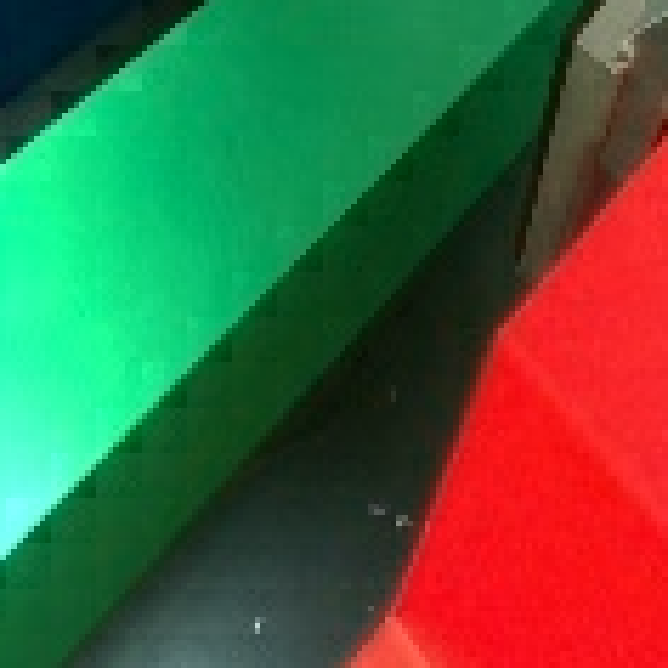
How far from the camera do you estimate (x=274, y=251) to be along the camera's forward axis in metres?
0.123

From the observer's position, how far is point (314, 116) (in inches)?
5.26

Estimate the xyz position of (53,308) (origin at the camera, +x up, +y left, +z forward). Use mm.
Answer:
(3, 37, 116)

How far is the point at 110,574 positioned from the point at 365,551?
41mm

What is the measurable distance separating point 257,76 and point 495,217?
6.2 centimetres

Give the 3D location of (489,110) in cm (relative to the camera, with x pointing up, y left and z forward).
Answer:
(2.9, -2.7, 15.2)

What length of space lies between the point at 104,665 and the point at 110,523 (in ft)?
0.078

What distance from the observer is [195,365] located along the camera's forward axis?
0.379 ft

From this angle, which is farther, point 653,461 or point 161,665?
point 161,665

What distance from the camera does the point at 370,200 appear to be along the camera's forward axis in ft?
0.434

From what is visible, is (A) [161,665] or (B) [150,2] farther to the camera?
(B) [150,2]

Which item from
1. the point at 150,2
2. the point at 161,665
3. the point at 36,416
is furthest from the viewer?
the point at 150,2

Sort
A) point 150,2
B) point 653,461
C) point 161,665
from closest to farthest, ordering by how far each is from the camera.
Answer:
1. point 653,461
2. point 161,665
3. point 150,2

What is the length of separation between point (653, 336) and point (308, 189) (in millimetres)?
85

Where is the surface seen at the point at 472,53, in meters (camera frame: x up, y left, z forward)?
(0.034, -0.023, 0.143)

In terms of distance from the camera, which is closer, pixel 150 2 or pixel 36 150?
pixel 36 150

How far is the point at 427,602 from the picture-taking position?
6.8 cm

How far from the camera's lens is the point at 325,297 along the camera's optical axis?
13.7cm

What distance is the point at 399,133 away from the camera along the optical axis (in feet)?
0.440

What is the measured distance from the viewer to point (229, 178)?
12.7cm

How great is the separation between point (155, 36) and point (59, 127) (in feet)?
0.208

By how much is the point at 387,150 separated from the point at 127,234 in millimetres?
40

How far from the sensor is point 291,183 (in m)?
0.128
